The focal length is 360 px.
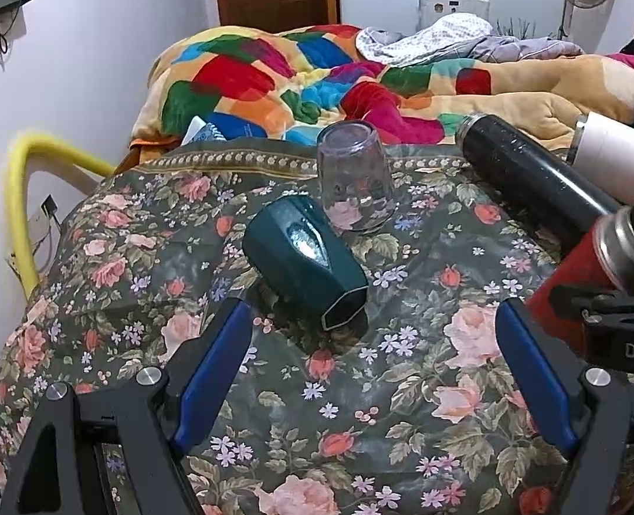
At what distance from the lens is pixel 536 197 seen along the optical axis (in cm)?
27.1

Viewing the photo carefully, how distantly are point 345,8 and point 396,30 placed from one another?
33.2cm

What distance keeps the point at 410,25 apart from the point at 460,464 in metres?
2.18

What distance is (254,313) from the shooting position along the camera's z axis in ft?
0.94

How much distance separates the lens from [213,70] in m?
0.66

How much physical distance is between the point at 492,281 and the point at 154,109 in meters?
0.77

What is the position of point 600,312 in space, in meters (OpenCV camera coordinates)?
(0.123, 0.030, 0.123)

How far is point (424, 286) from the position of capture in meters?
0.28

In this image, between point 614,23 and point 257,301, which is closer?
point 257,301

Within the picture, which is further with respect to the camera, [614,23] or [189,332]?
[614,23]

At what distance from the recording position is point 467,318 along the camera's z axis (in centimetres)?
24.9

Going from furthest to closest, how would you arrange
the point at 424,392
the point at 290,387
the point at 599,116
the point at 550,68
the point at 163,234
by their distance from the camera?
1. the point at 550,68
2. the point at 163,234
3. the point at 599,116
4. the point at 290,387
5. the point at 424,392

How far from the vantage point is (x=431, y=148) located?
0.52 meters

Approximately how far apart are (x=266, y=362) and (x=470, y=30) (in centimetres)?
98.1

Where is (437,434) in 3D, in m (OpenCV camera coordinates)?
(0.071, 0.116, 0.201)

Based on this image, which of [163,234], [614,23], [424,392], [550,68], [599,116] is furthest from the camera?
[614,23]

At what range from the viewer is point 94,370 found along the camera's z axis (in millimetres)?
306

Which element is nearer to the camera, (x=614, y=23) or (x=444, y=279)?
(x=444, y=279)

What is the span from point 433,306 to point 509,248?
0.09m

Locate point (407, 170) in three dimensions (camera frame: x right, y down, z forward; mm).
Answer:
(99, -95, 377)

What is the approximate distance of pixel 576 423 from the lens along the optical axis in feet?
0.20

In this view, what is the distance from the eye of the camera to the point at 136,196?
1.913ft

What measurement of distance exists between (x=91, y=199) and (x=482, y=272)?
0.61 metres
